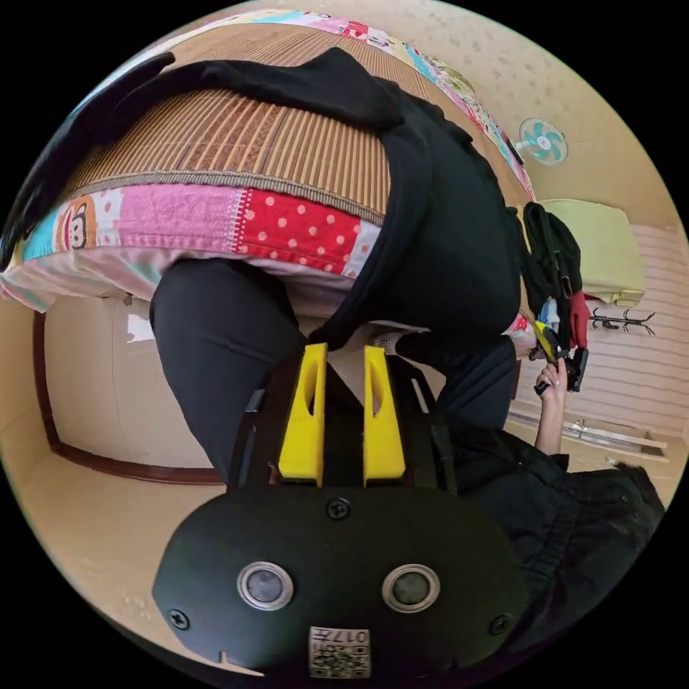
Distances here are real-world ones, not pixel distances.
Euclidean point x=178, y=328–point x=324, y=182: 215 millimetres.
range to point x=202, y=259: 180 millimetres.
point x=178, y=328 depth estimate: 157 millimetres.
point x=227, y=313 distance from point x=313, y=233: 123 millimetres.
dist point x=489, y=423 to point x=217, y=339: 693 millimetres.
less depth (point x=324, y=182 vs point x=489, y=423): Point x=324, y=182.
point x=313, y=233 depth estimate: 199 millimetres.
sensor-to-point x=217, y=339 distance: 162 millimetres.
